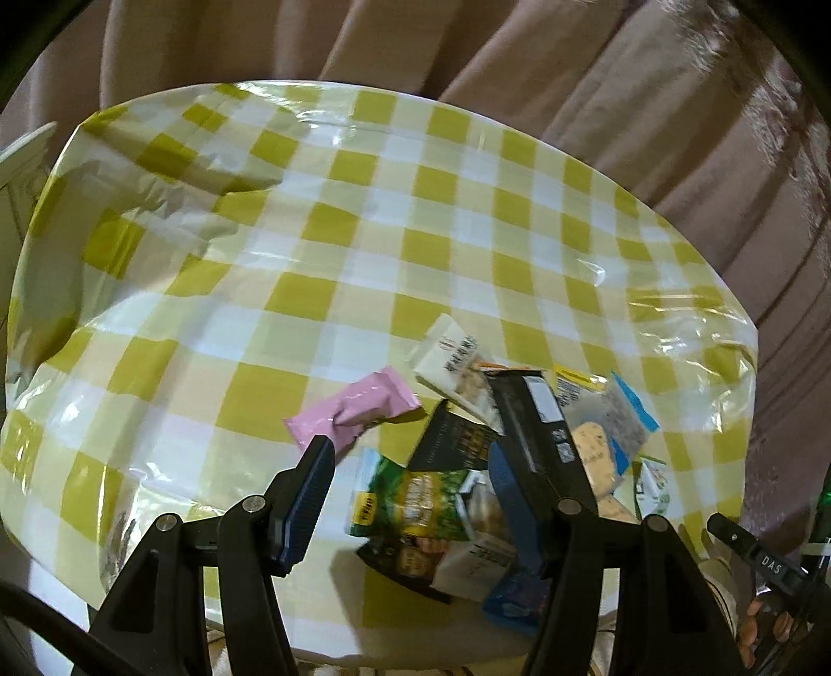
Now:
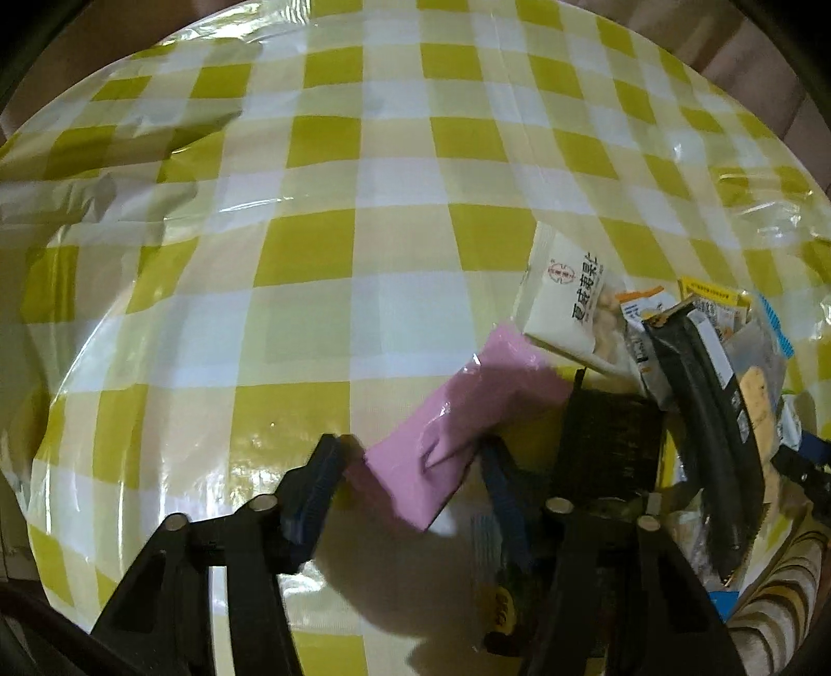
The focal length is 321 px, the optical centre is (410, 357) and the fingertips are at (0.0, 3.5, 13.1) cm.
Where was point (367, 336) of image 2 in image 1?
[324, 355]
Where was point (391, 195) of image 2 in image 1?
[362, 278]
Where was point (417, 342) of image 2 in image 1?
[351, 364]
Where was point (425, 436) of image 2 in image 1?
[337, 406]
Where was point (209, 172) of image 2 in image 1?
[249, 220]
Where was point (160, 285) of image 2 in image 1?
[196, 285]
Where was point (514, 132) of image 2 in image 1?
[461, 250]
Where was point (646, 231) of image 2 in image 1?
[540, 333]
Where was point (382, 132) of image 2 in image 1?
[370, 231]
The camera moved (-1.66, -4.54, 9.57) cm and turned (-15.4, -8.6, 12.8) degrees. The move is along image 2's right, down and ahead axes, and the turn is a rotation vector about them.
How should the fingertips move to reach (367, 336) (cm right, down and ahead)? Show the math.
Match in image 1: (324, 355)
Lens distortion: small
With the camera's turn undone = (324, 355) rotated by (15.4, 8.6, -12.8) degrees = (364, 283)
Shift in y = 283 − 336 = -53 px
Pixels from centre = 283 − 357 = -74 px
Depth = (focal length × move down − pixels from centre × move ahead) ÷ shift = (321 × (-4.54) − (-74) × 9.57) ÷ (-53) = (-1457.34 − (-708.18)) ÷ (-53) = -749.16 ÷ (-53) = 14.1 cm
Right of the camera = (x − centre x) × depth ÷ focal length = (367 − 410) × 14.1 ÷ 321 = -1.9 cm
Down from the camera = (y − centre y) × depth ÷ focal length = (336 − 357) × 14.1 ÷ 321 = -0.9 cm
Offset = (right, down, depth) − fingertips = (-1.9, -0.9, 14.1) − (0.0, 3.5, 13.1) = (-1.9, -4.4, 1.0) cm
Between the fingers? no
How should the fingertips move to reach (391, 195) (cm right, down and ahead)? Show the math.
Match in image 1: (362, 278)
Lens distortion: too large to triangulate
Estimated depth ≈ 18.4 cm
Right of the camera ≈ -1.2 cm
Down from the camera ≈ -10.3 cm
Offset = (right, down, depth) − fingertips = (-1.2, -10.3, 18.4) − (0.0, 3.5, 13.1) = (-1.2, -13.8, 5.3) cm
Between the fingers? no
